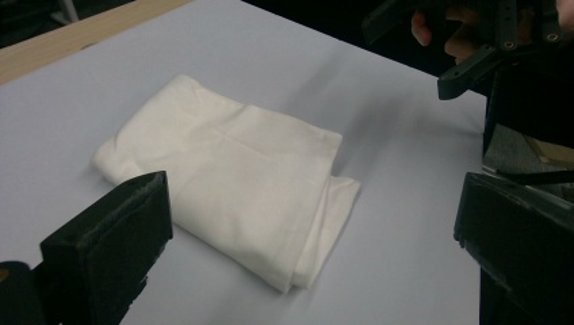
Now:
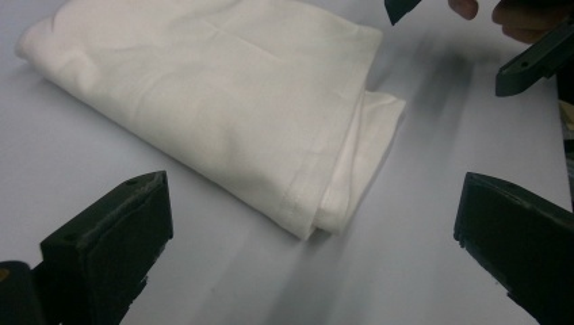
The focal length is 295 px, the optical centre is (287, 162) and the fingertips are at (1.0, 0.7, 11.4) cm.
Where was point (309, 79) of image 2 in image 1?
[289, 173]
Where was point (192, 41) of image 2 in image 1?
[206, 146]
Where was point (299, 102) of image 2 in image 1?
[282, 192]
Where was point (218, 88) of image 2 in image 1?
[226, 185]
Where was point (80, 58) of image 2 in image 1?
[132, 167]
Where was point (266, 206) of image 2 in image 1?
[259, 271]
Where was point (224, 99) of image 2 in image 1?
[230, 194]
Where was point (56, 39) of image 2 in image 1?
[117, 155]
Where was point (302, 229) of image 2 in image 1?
[283, 286]
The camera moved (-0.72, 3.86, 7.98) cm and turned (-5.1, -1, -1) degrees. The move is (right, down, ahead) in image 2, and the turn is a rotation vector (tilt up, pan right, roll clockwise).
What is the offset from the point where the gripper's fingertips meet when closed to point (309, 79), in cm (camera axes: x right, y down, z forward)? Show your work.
Same point in image 1: (289, 173)
Lens distortion: small
With the camera's turn undone = (289, 173) rotated by (5.1, 1, 1) degrees = (294, 147)
Parallax in y = 147 - 79 = 68 px
Pixels from centre = 147 - 162 = -15 px
Depth = (focal length * move down - pixels from centre * move ahead) / parallax = (295 * 3.86 - (-15) * 7.98) / 68 = (1138.7 - (-119.7)) / 68 = 1258.4 / 68 = 18.5 cm
Right of the camera = (x - centre x) * depth / focal length = (309 - 287) * 18.5 / 295 = 1.4 cm
Down from the camera = (y - centre y) * depth / focal length = (79 - 162) * 18.5 / 295 = -5.2 cm
Offset = (right, down, depth) - fingertips = (1.4, -5.2, 18.5) - (1.0, 0.7, 11.4) = (0.4, -5.9, 7.1) cm
Between the fingers? no
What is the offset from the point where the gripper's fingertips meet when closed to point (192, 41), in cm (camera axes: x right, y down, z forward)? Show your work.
Same point in image 1: (206, 146)
Lens distortion: small
With the camera's turn undone = (206, 146) rotated by (5.1, 1, 1) degrees = (211, 118)
Parallax in y = 118 - 41 = 77 px
Pixels from centre = 118 - 162 = -44 px
Depth = (focal length * move down - pixels from centre * move ahead) / parallax = (295 * 3.86 - (-44) * 7.98) / 77 = (1138.7 - (-351.12)) / 77 = 1489.82 / 77 = 19.3 cm
Right of the camera = (x - centre x) * depth / focal length = (192 - 287) * 19.3 / 295 = -6.2 cm
Down from the camera = (y - centre y) * depth / focal length = (41 - 162) * 19.3 / 295 = -7.9 cm
Offset = (right, down, depth) - fingertips = (-6.2, -7.9, 19.3) - (1.0, 0.7, 11.4) = (-7.2, -8.6, 7.9) cm
Between the fingers? no
